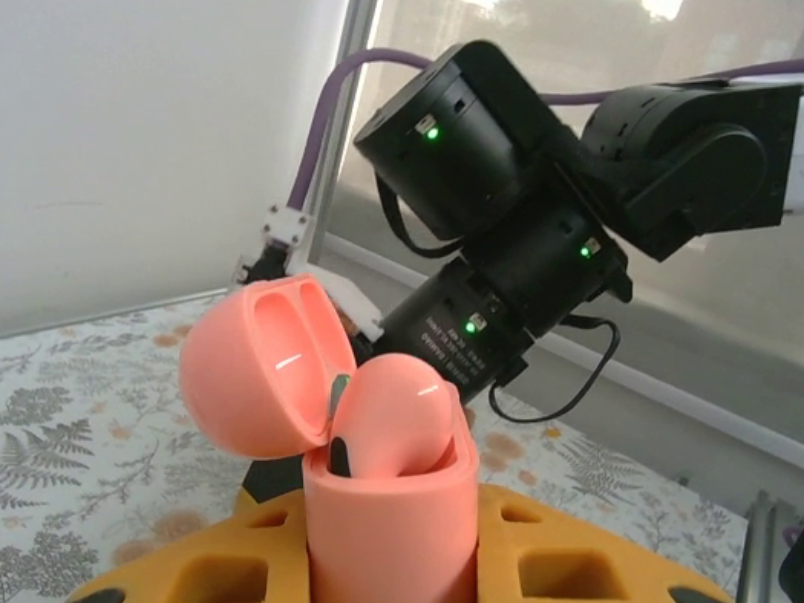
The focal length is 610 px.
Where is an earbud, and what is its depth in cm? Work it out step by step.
Pixel: (394, 412)
Endpoints: (334, 416), (454, 416)
Apparent size = 454 - 334 = 120 px
Actual size ~ 1.4 cm
Distance = focal length * actual size / apparent size = 610 * 1.4 / 120 = 7.1 cm
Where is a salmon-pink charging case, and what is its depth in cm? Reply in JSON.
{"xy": [391, 537], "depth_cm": 6.4}
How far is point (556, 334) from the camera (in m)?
0.873
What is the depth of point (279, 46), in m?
0.848
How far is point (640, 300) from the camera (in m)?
0.805
